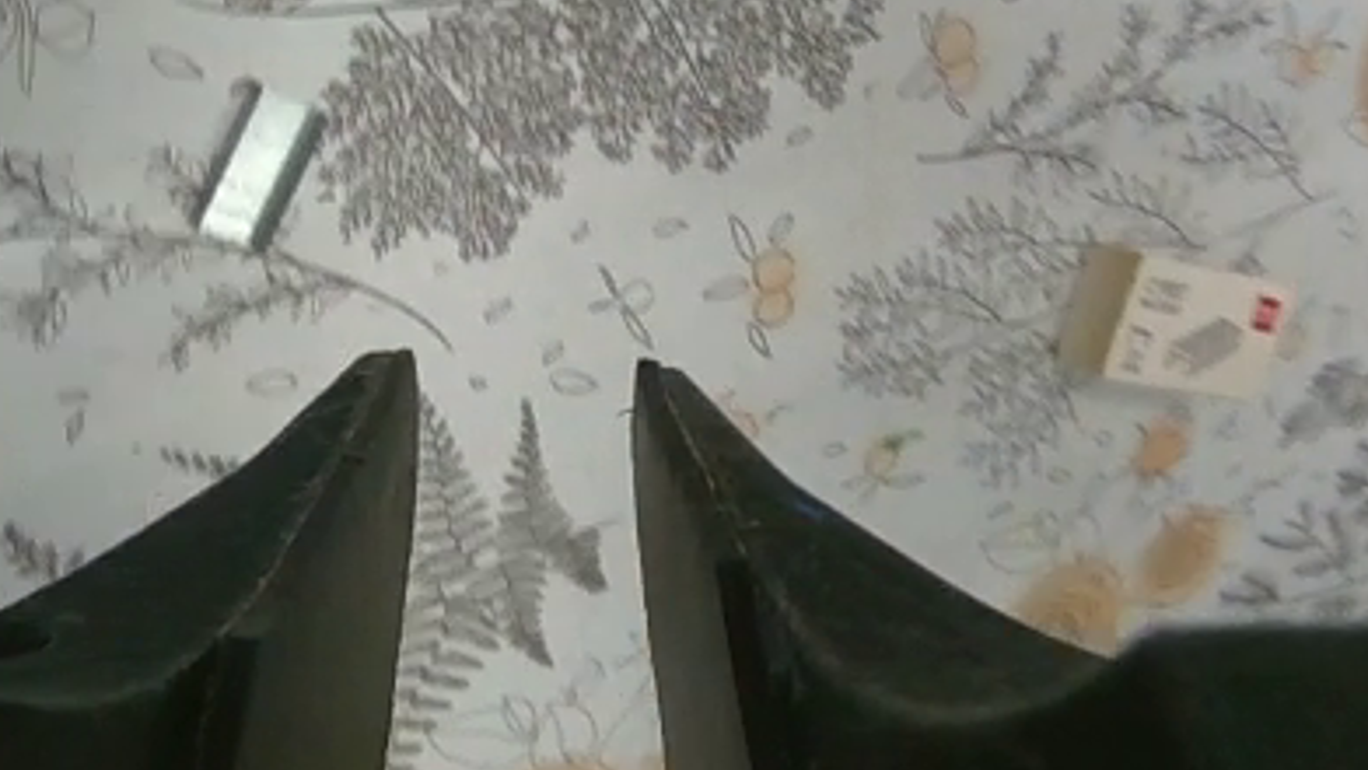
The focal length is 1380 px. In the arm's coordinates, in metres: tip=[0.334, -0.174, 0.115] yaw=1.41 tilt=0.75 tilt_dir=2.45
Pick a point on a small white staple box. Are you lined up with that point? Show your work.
Small white staple box: at (1166, 323)
Spot straight below the gripper: (286, 204)
Gap right in the picture: about 0.199 m
Gap up in the picture: about -0.044 m
Picture right, in the arm's axes = (cos(yaw), sin(yaw)) = (cos(1.41), sin(1.41)) = (0.160, 0.987)
Picture up, in the arm's axes = (-sin(yaw), cos(yaw)) = (-0.987, 0.160)
Move = gap right * picture right + gap up * picture up = 0.199 * (0.160, 0.987) + (-0.044) * (-0.987, 0.160) = (0.075, 0.189) m
Goal = tip + move = (0.334, -0.174) + (0.075, 0.189) = (0.409, 0.015) m
Length of the move = sqrt(0.075^2 + 0.189^2) = 0.203 m
Lined up (within 0.02 m)? 0.203 >= 0.02, so no
